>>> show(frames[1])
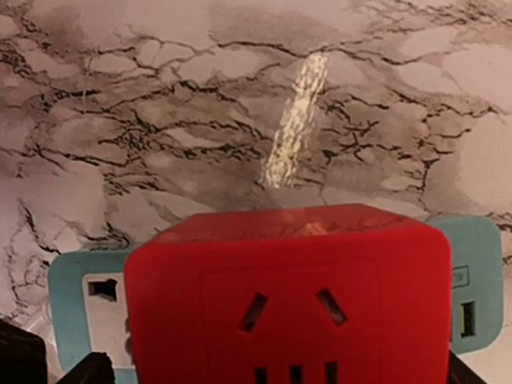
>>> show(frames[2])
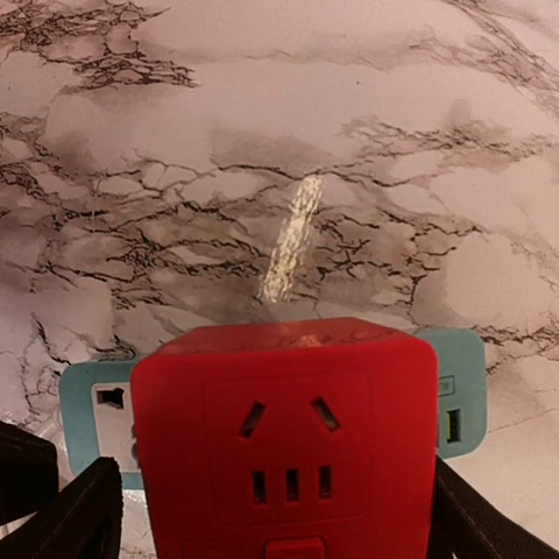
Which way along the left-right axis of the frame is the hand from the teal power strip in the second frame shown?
Left
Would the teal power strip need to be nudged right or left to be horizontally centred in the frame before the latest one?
Left
